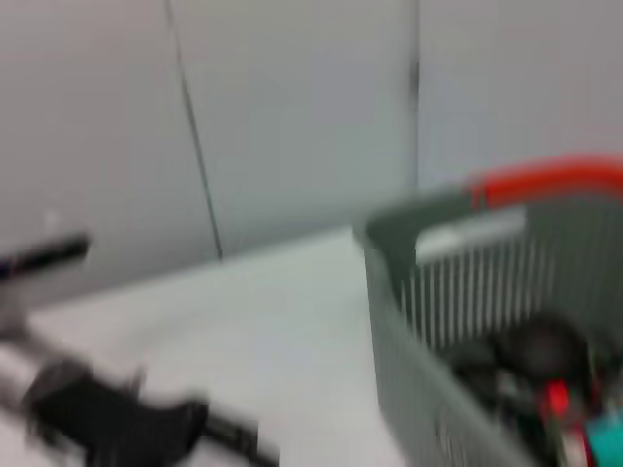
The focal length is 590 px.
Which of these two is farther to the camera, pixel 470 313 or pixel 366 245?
pixel 470 313

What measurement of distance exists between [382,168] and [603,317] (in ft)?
1.211

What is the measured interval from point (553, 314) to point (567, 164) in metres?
0.146

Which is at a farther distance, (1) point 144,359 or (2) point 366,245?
(1) point 144,359

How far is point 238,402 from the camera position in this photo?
57.5 centimetres

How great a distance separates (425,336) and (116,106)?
43.8cm

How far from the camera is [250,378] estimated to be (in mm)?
603

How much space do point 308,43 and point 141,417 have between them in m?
0.487

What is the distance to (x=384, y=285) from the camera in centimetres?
39.7

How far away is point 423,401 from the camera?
389 mm

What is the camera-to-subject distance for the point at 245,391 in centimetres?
58.8

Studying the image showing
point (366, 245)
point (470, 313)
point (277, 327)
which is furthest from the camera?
point (277, 327)

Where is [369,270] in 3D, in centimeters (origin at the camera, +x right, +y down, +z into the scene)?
(3.6, 2.4, 40.9)

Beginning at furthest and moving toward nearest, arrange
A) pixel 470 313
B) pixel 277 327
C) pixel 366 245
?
pixel 277 327 > pixel 470 313 > pixel 366 245

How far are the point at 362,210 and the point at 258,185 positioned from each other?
0.163 meters

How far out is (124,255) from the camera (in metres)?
0.796

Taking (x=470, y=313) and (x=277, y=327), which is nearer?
(x=470, y=313)

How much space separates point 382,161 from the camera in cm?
82.6

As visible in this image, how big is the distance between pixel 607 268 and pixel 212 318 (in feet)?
1.392

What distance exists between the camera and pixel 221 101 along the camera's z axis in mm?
720

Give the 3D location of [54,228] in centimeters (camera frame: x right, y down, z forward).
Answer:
(-33.3, -1.1, 75.0)

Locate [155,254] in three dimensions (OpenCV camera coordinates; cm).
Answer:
(-22.2, 2.4, 80.8)

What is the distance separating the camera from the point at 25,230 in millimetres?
742
